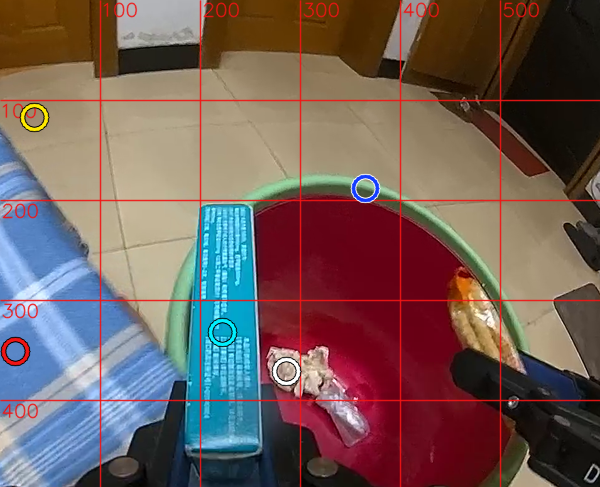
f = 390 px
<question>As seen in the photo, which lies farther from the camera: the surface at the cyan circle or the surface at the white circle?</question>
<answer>The surface at the white circle.</answer>
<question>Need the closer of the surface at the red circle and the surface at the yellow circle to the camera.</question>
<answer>The surface at the red circle.</answer>
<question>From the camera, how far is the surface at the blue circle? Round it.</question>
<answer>About 29 cm.</answer>
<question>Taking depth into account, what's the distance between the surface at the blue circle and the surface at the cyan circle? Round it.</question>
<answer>About 21 cm.</answer>
